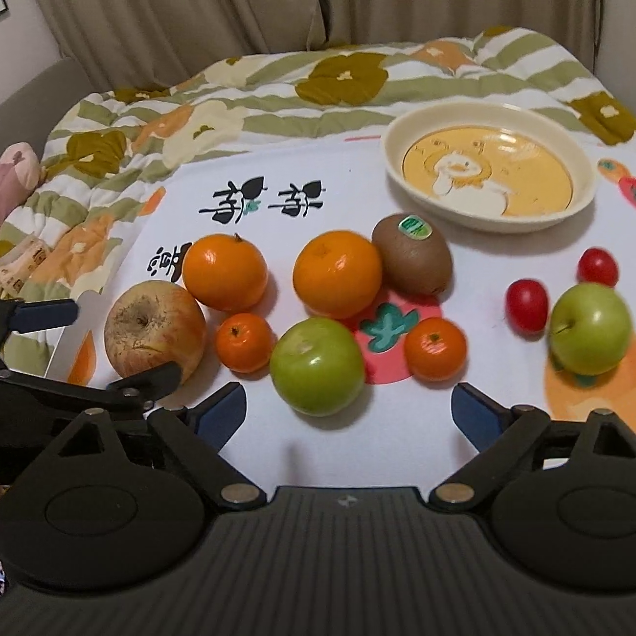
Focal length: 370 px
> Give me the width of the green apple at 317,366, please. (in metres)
0.051
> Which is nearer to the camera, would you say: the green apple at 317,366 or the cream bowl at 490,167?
green apple
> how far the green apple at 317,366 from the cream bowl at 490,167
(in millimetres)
254
